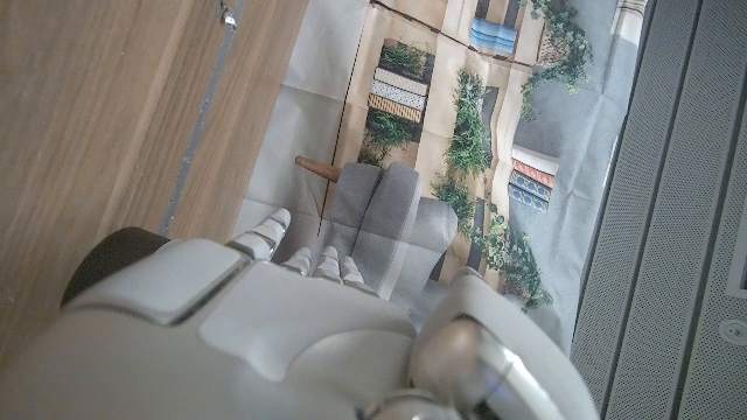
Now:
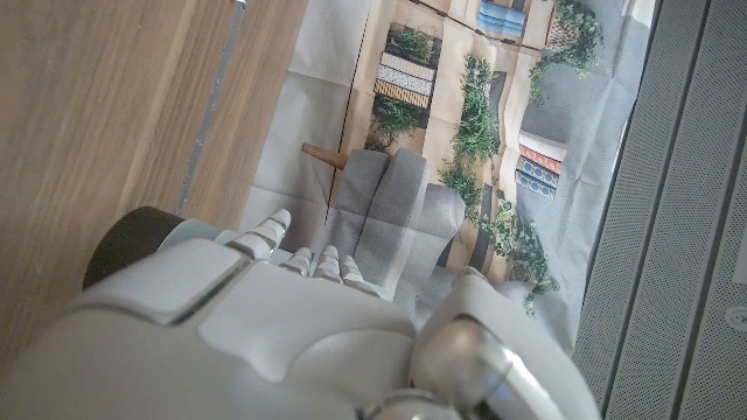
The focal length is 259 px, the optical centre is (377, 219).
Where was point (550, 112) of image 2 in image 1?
[542, 127]
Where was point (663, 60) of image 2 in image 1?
[653, 75]
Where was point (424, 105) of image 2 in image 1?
[417, 119]
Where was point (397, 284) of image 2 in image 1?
[390, 296]
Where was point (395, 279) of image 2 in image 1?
[388, 292]
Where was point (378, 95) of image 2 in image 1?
[372, 109]
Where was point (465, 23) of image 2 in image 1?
[457, 40]
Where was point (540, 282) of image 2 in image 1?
[533, 296]
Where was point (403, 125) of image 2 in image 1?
[396, 139]
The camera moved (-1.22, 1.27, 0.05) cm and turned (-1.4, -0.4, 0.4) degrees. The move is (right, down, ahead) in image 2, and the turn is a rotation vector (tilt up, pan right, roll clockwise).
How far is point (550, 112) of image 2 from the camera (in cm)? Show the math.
Match in image 1: (542, 127)
Lens distortion: small, but non-square pixels can throw off triangulation
Depth by eye ≈ 67.9 cm
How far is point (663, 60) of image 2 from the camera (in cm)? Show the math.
Match in image 1: (653, 75)
Lens distortion: small, but non-square pixels can throw off triangulation
Depth by eye ≈ 115.2 cm
